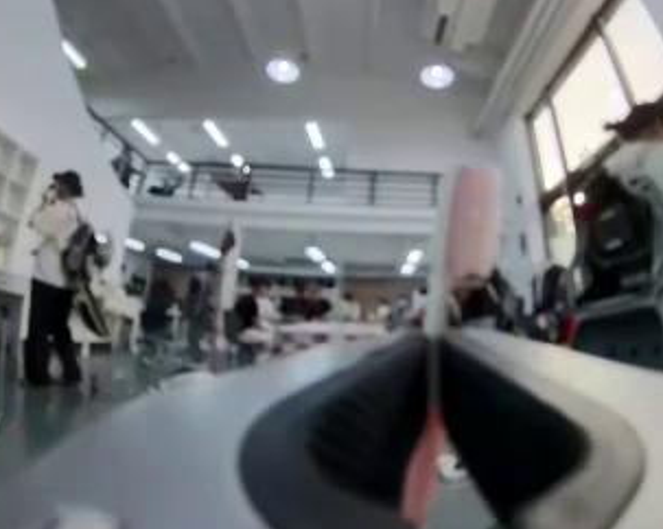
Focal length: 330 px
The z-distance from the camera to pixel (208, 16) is 16.2 ft.
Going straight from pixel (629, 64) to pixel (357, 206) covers 15.4 ft.
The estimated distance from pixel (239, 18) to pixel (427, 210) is 15.9 ft.
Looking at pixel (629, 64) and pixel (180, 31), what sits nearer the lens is pixel (629, 64).
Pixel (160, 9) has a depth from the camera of 15.4 ft.
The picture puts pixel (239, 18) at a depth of 15.7 ft.
